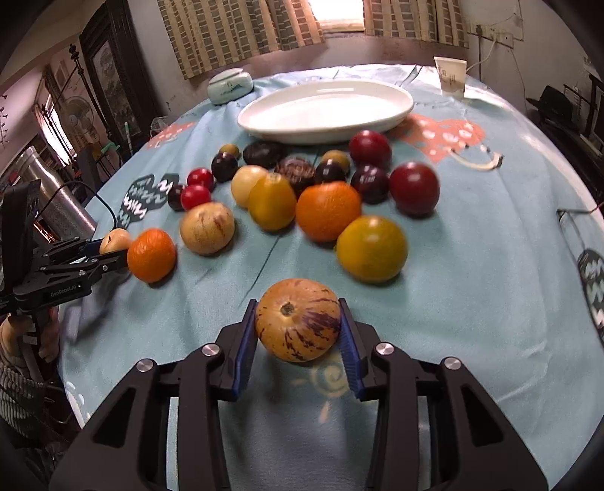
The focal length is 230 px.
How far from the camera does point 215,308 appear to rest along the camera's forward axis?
144 mm

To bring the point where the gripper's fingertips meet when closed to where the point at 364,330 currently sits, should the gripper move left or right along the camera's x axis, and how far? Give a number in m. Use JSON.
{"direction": "right", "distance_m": 0.026}

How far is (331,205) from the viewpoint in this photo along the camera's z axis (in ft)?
0.46

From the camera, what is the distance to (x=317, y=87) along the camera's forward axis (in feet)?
1.19

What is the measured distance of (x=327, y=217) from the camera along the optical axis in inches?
5.54

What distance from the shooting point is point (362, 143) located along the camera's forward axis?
0.614 feet

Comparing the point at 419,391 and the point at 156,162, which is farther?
the point at 156,162

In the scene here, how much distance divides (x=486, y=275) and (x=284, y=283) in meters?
0.13

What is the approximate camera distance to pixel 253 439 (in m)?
0.09

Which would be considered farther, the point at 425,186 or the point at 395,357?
the point at 425,186

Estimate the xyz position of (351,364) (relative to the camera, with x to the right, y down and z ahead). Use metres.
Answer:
(0.019, 0.044, 0.077)

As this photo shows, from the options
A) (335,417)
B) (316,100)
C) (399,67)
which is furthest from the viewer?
(399,67)

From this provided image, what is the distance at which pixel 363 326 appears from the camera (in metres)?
0.09

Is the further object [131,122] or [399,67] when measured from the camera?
[131,122]

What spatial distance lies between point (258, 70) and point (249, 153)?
1.19 metres

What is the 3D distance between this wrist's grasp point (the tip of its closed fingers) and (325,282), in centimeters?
2.6

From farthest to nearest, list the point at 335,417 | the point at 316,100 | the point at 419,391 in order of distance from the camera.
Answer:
the point at 316,100 > the point at 335,417 > the point at 419,391

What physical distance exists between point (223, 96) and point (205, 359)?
671 millimetres

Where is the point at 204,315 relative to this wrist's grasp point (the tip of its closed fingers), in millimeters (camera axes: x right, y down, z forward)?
(-64, 9, 12)

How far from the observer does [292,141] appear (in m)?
0.24

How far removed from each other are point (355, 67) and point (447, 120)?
1.471ft

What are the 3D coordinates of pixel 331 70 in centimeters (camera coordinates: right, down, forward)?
(9.4, -50.9, 52.2)

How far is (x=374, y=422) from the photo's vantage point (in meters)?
0.08

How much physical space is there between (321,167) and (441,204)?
10.3 centimetres

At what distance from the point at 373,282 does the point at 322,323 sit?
49 millimetres

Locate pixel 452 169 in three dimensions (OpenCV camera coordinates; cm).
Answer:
(15.1, -7.6, 18.3)

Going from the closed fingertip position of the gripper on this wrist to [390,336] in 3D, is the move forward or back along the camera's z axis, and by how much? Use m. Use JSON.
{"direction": "back", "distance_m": 0.018}
